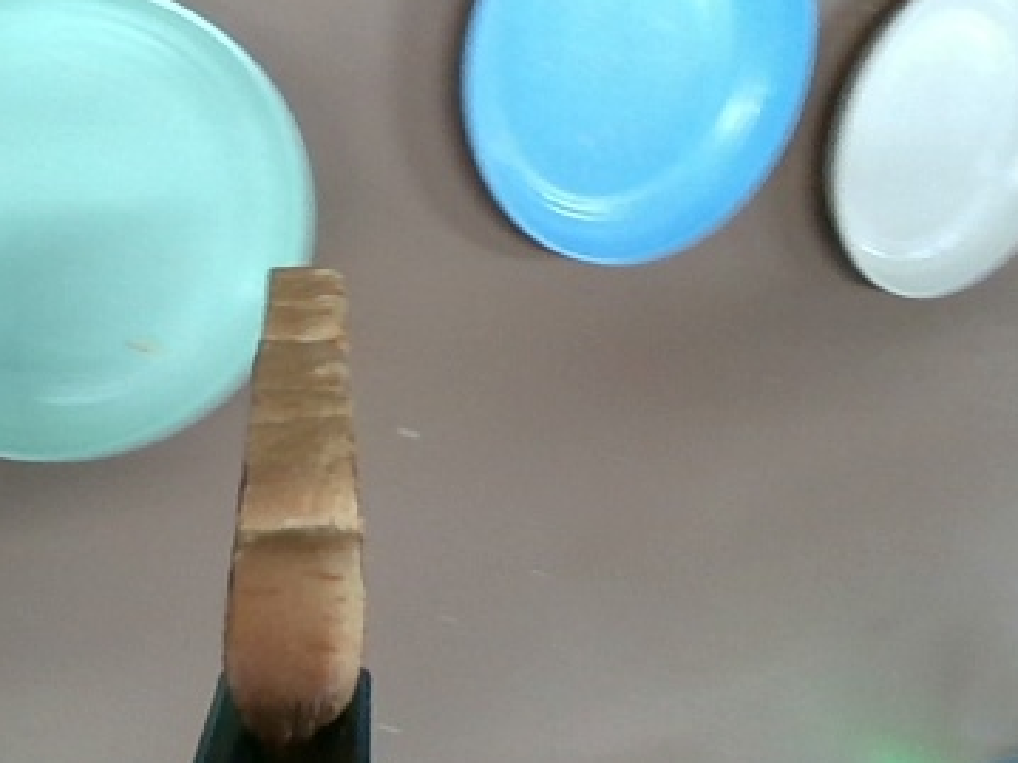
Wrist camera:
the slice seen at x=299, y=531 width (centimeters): 1.5
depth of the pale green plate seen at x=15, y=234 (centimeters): 44.7
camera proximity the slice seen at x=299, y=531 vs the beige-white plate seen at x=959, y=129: slice
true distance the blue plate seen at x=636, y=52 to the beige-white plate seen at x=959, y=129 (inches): 10.0
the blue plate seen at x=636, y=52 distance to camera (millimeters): 536
